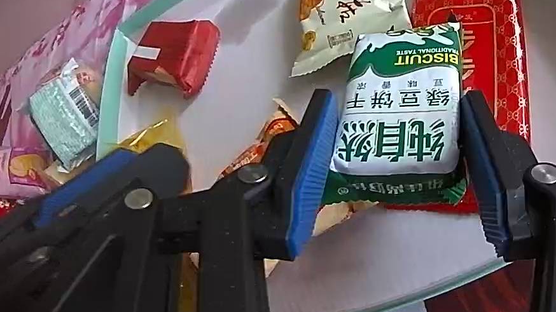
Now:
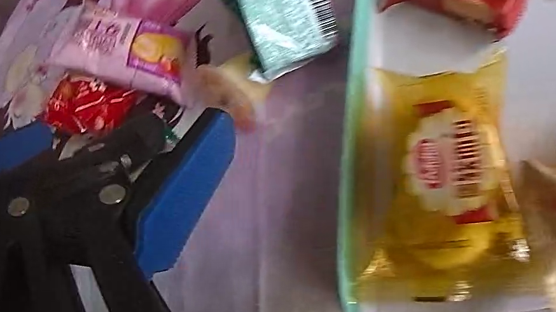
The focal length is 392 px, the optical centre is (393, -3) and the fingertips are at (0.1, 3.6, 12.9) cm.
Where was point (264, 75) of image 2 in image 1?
[64, 167]
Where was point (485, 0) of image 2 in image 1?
[166, 69]
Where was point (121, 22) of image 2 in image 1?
[0, 153]
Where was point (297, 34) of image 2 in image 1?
[74, 132]
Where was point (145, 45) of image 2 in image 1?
[16, 165]
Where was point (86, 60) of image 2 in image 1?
out of view
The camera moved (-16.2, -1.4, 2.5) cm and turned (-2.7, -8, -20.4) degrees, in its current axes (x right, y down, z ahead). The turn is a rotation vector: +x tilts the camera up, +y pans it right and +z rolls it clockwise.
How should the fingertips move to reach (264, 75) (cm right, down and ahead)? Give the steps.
In image 1: (64, 167)
Lens distortion: too large to triangulate
Depth ≈ 19.5 cm
Right of the camera ≈ -6.8 cm
Down from the camera ≈ 4.1 cm
From the fingertips = (right, down, depth) - fingertips = (-6.8, 4.1, 19.5) - (0.1, 3.6, 12.9) = (-6.9, 0.5, 6.6) cm
Between the fingers? no
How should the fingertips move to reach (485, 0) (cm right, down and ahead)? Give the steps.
In image 1: (166, 69)
Lens distortion: too large to triangulate
Depth ≈ 20.3 cm
Right of the camera = (x - centre x) · depth / focal length = (485 - 393) · 20.3 / 392 = 4.8 cm
Down from the camera = (y - centre y) · depth / focal length = (0 - (-3)) · 20.3 / 392 = 0.2 cm
From the fingertips = (right, down, depth) - fingertips = (4.8, 0.2, 20.3) - (0.1, 3.6, 12.9) = (4.7, -3.4, 7.4) cm
Between the fingers? no
